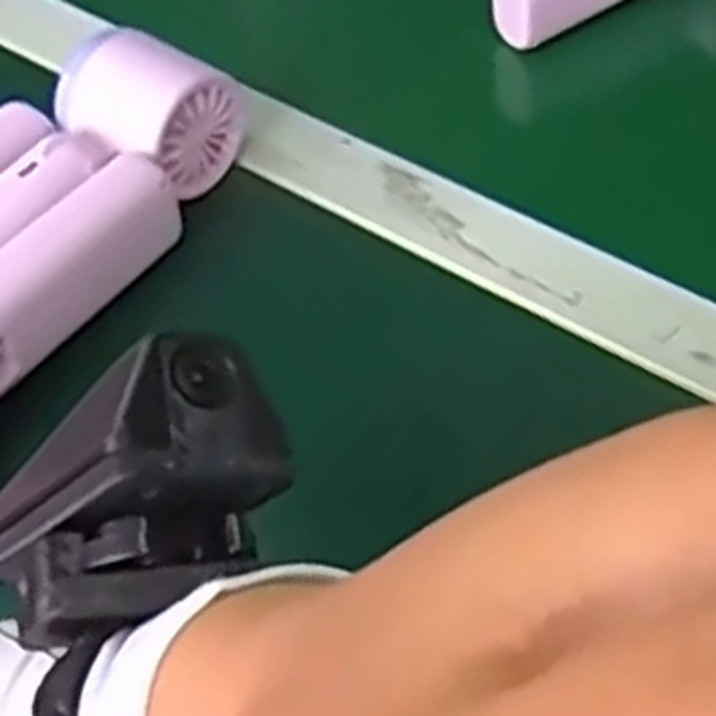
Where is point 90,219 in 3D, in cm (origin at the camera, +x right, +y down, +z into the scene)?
(-9.8, -5.1, 45.1)

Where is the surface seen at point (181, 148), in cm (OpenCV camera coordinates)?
(-6.9, -8.3, 48.1)

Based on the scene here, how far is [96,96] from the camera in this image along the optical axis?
1.593 ft

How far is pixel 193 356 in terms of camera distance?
0.672ft

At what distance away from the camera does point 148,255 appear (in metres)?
0.471

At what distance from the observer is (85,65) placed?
48.1cm

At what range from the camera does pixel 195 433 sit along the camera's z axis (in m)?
0.198

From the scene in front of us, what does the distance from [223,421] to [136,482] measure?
0.018m

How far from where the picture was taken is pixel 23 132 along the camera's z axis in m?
0.479

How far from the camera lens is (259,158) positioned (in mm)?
519

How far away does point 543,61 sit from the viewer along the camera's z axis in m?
0.569

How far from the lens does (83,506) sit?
193 millimetres

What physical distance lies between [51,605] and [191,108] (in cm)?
31.3

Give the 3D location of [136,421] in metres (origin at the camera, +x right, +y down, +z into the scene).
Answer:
(-0.035, 0.010, 0.193)
